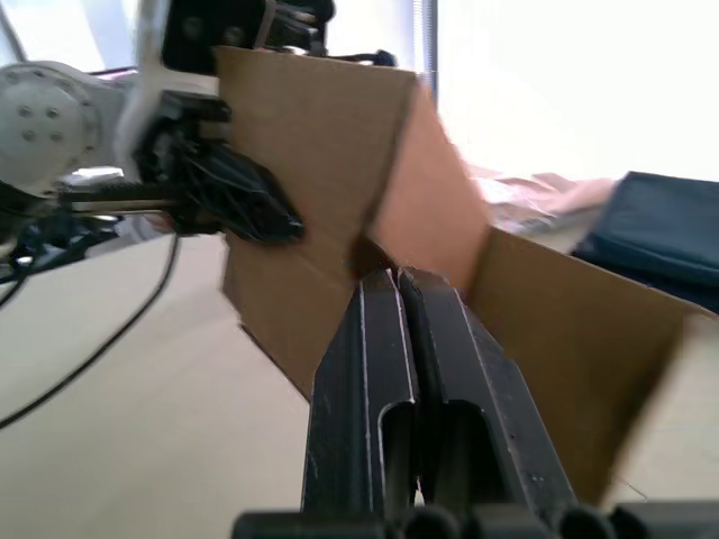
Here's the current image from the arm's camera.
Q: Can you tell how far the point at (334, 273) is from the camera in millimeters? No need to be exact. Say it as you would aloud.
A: one hundred thirty millimetres
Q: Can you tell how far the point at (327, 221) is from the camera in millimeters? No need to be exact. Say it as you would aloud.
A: one hundred thirty millimetres
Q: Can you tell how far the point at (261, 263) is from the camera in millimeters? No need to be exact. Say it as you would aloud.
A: one hundred sixty-seven millimetres
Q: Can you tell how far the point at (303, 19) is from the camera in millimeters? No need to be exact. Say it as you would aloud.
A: two hundred seven millimetres
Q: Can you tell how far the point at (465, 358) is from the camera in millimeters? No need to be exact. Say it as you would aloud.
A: sixty-five millimetres
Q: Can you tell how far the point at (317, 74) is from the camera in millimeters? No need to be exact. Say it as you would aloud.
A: one hundred thirty millimetres
